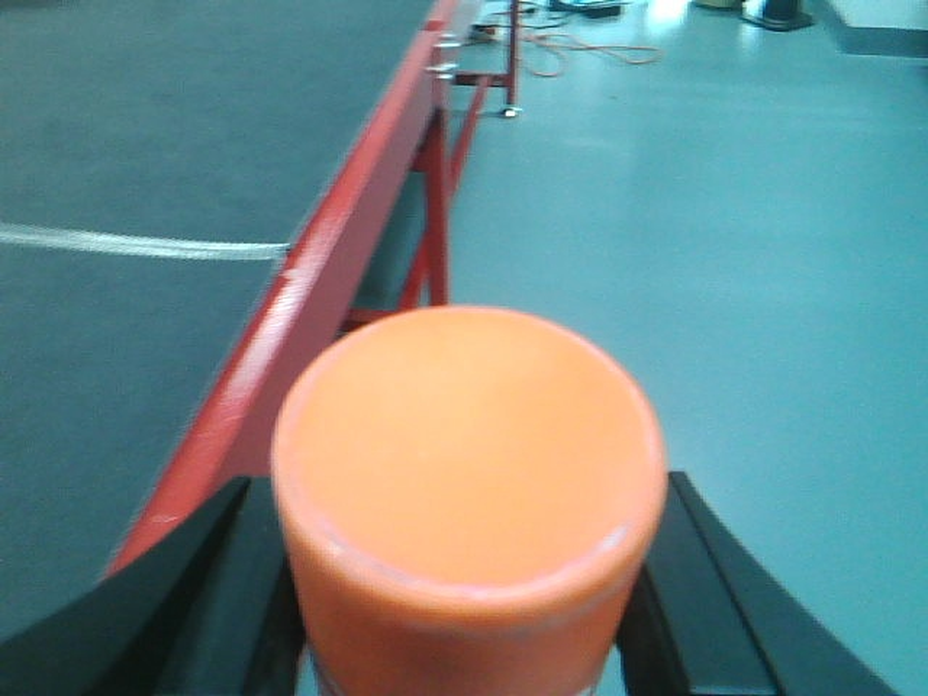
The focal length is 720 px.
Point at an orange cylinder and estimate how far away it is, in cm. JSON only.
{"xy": [467, 451], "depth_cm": 8.8}
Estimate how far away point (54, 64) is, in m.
1.055
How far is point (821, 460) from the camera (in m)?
1.383
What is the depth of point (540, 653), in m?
0.079
